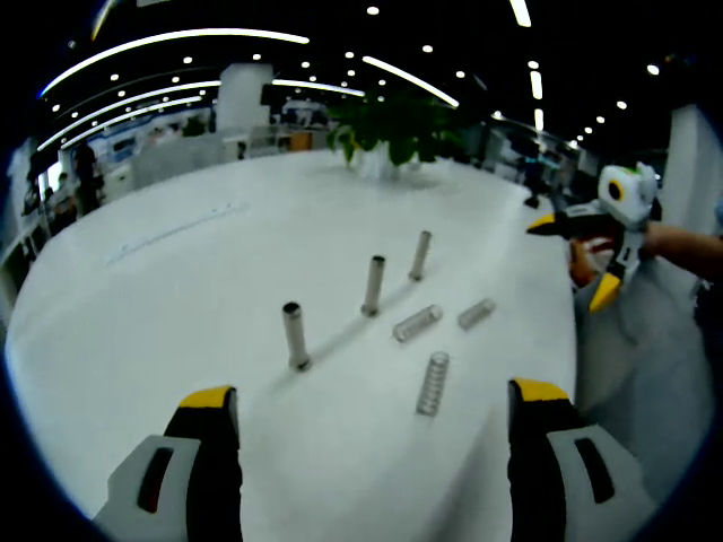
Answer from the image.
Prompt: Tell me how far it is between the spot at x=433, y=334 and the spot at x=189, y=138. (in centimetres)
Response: Roughly 110.7 cm.

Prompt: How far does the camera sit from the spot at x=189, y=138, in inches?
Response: Roughly 25.9 in.

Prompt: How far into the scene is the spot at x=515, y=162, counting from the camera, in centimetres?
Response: Roughly 378.5 cm.

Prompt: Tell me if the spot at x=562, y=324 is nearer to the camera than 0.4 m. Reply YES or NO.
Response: YES.

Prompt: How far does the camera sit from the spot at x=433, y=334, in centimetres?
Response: Roughly 20.7 cm.

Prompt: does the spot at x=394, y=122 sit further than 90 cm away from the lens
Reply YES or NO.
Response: NO.

